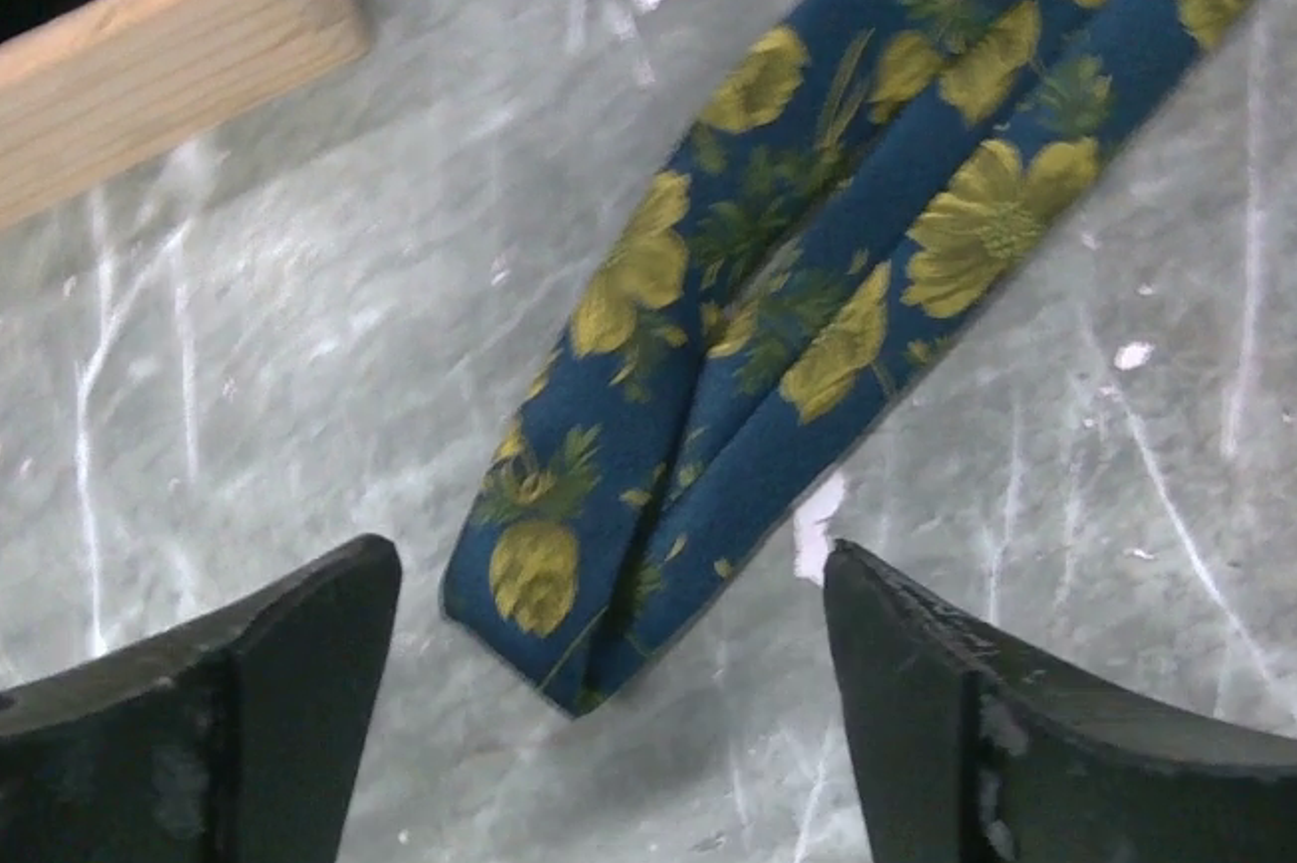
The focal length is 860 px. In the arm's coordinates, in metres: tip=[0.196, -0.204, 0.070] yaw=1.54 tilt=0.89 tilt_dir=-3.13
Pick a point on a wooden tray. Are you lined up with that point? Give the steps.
Wooden tray: at (84, 98)
Spot straight below the gripper: (624, 530)
Gap right in the image ~ -0.116 m
Gap up in the image ~ 0.091 m
Image right, in the arm's axes = (cos(yaw), sin(yaw)) = (cos(1.54), sin(1.54)) = (0.031, 1.000)
Image up, in the arm's axes = (-sin(yaw), cos(yaw)) = (-1.000, 0.031)
Move = gap right * image right + gap up * image up = -0.116 * (0.031, 1.000) + 0.091 * (-1.000, 0.031) = (-0.095, -0.113) m
New position = tip + move = (0.196, -0.204) + (-0.095, -0.113) = (0.101, -0.317) m
Length of the move = sqrt((-0.095)**2 + (-0.113)**2) = 0.148 m
Lined up (within 0.02 m)? 0.148 >= 0.02, so no
